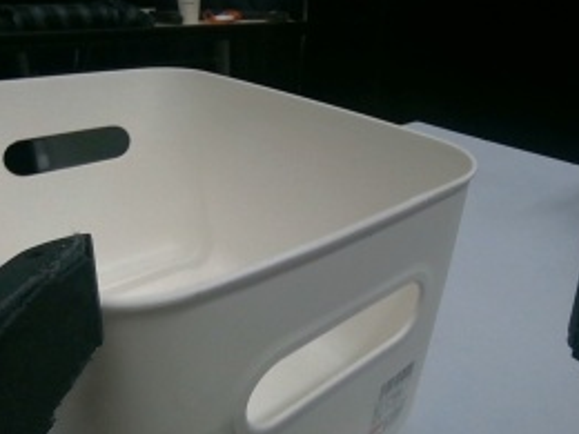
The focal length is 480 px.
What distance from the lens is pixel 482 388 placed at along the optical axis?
27.6 cm

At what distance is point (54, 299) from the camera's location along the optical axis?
2.77 inches

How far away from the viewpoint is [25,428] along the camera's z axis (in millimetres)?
64

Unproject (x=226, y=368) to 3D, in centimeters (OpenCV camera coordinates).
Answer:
(-1.6, 3.9, 12.5)

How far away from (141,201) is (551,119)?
1.206 meters

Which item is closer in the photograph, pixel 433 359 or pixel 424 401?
pixel 424 401

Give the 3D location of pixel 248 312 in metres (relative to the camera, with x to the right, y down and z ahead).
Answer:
(-0.010, 0.024, 0.120)

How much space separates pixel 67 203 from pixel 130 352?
258 millimetres

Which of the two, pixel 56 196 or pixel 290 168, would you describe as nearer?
pixel 290 168

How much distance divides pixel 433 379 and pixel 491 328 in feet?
0.235

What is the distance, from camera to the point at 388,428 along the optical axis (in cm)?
22.4

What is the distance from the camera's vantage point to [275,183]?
1.027 feet

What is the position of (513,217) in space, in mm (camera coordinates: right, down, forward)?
(226, 0, 486)

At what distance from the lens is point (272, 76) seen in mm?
2630

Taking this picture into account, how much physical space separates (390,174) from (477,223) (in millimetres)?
266

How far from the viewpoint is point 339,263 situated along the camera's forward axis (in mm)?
138

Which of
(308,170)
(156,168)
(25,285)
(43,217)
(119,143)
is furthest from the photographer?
(119,143)

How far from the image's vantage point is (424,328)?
202 mm

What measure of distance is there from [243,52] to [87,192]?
7.300 feet

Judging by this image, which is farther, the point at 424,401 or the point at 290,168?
the point at 290,168

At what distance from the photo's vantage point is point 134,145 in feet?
1.159

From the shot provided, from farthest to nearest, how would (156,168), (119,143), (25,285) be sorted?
(119,143), (156,168), (25,285)

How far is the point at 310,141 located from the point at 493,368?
176 millimetres
